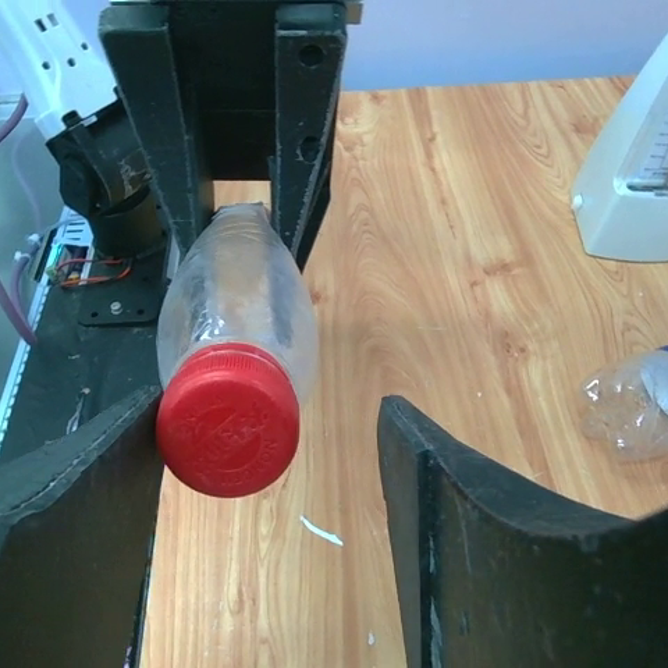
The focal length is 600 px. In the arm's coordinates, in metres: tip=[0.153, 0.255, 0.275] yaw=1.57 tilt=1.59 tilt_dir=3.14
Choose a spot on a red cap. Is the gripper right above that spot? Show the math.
Red cap: pixel (228, 414)
Where the gripper would land: (297, 654)
Error right in the image ~ -0.007 m
Error up in the image ~ -0.015 m (measured in the arm's xy plane; from this camera angle, the point appears above the landing spot)
Image right, in the arm's axes = (cos(yaw), sin(yaw)) = (cos(1.57), sin(1.57)) = (0.001, 1.000)
Image up, in the arm's axes = (-sin(yaw), cos(yaw)) = (-1.000, 0.001)
Move = error right * image right + error up * image up = -0.007 * (0.001, 1.000) + (-0.015) * (-1.000, 0.001) = (0.015, -0.007) m
Goal = tip + move = (0.153, 0.255) + (0.015, -0.007) = (0.168, 0.248) m
Distance to move = sqrt(0.015**2 + (-0.007)**2) = 0.017 m
Lined up (within 0.02 m)? 0.017 < 0.02, so yes
